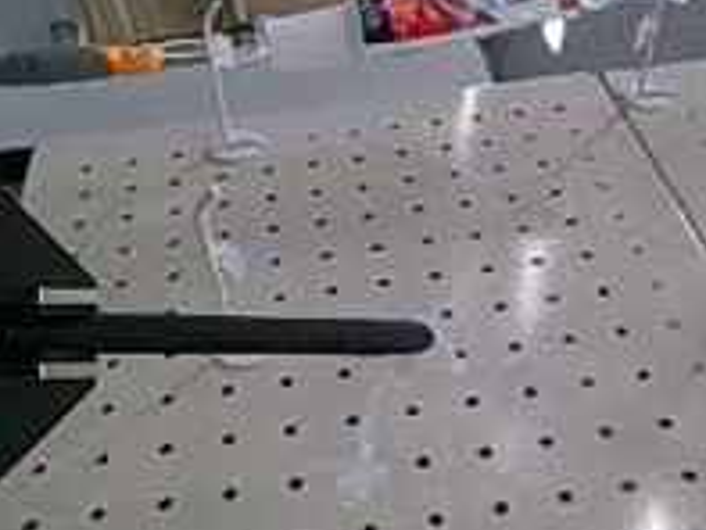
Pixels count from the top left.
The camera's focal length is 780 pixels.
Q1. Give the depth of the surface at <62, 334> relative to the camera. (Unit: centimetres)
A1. 13.5 centimetres.

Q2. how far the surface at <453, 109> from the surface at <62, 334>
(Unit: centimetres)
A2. 44.1 centimetres.

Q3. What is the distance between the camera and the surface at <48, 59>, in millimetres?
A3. 461 millimetres.

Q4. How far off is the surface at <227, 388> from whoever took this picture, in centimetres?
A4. 38.3 centimetres.

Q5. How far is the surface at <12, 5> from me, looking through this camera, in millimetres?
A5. 3481 millimetres.

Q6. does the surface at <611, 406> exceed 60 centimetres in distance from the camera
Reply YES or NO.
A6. NO.

